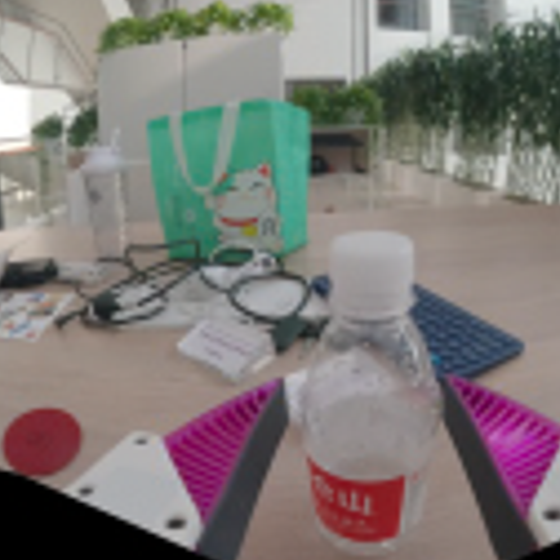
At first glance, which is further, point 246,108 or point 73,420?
point 246,108

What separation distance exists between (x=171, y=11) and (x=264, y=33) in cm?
85.0

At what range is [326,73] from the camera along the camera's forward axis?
594.1 centimetres

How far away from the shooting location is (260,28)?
256.8cm

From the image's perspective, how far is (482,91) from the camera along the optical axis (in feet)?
8.676

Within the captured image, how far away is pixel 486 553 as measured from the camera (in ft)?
0.496

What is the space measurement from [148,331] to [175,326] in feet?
0.111

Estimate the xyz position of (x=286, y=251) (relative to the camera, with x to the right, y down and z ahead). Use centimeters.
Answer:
(1.0, -4.6, 62.8)

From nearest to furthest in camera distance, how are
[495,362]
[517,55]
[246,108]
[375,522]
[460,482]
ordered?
1. [375,522]
2. [460,482]
3. [495,362]
4. [246,108]
5. [517,55]

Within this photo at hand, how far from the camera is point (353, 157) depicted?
9.504 ft

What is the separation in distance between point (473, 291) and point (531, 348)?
15.5 cm

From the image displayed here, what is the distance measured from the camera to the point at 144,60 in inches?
99.17

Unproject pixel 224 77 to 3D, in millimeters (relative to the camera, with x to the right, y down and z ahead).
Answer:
(-475, -1456, 2582)

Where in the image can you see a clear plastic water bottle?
(366, 428)

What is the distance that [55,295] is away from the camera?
21.47 inches

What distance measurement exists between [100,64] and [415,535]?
10.989 ft

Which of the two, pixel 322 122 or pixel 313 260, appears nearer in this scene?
pixel 313 260

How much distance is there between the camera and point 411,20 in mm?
5280
